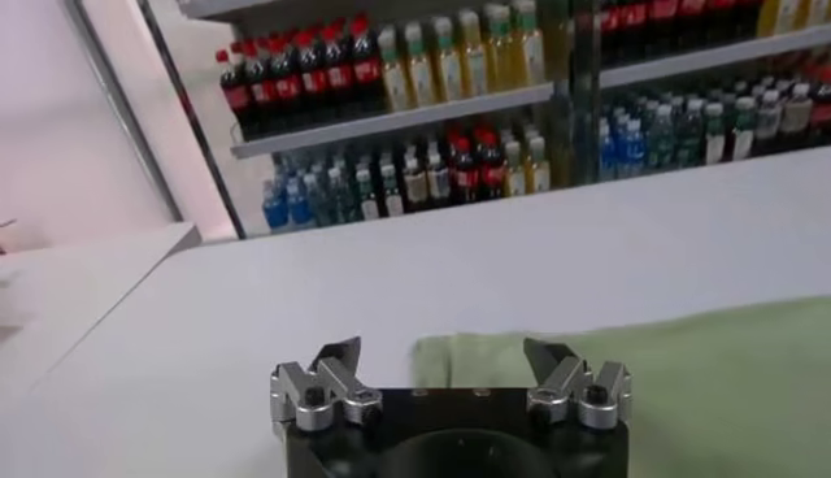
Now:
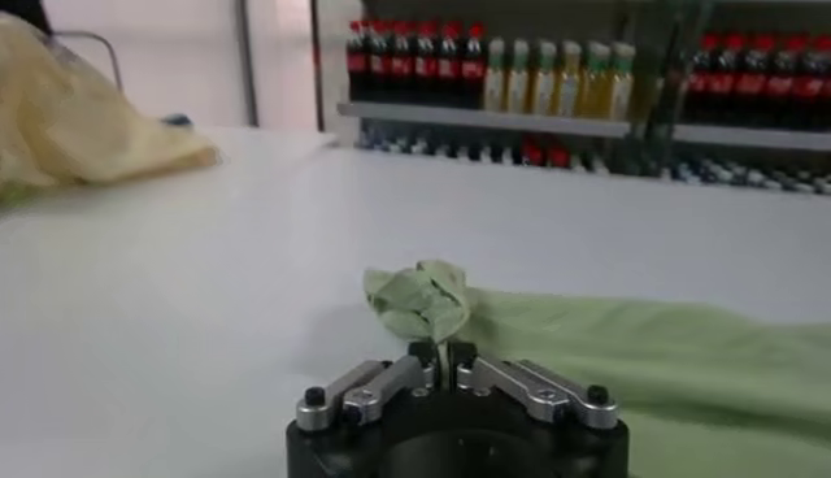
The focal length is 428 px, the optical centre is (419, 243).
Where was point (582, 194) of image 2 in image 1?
[501, 238]
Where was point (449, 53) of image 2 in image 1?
[336, 59]
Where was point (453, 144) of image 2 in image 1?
[375, 152]
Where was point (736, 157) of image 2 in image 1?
[670, 85]
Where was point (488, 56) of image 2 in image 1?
[380, 51]
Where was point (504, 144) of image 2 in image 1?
[428, 138]
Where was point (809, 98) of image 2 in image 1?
[727, 8]
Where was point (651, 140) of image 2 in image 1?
[578, 94]
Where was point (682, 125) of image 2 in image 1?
[605, 71]
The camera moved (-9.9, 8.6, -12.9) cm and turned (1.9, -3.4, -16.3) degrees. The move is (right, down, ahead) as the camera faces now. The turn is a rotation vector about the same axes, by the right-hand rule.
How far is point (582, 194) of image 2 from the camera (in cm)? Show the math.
In image 1: (501, 238)
Lens distortion: small
Corrected for the turn = (501, 238) rotated by (-1.9, 3.4, 16.3) degrees = (523, 279)
Shift in y = 279 − 194 = 85 px
Pixels from centre = 279 − 243 = 36 px
Depth = (focal length × move down − pixels from centre × move ahead) ÷ shift = (428 × 8.6 − 36 × (-12.9)) ÷ 85 = (3680.8 − (-464.4)) ÷ 85 = 4145.2 ÷ 85 = 48.8 cm
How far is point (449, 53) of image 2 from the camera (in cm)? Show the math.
In image 1: (336, 59)
Lens distortion: small
Corrected for the turn = (336, 59) rotated by (-1.9, 3.4, 16.3) degrees = (414, 65)
Shift in x = 414 − 449 = -35 px
Pixels from centre = 414 − 419 = -5 px
Depth = (focal length × move right − pixels from centre × move ahead) ÷ shift = (428 × (-9.9) − (-5) × (-12.9)) ÷ (-35) = (-4237.2 − 64.5) ÷ (-35) = -4301.7 ÷ (-35) = 122.9 cm
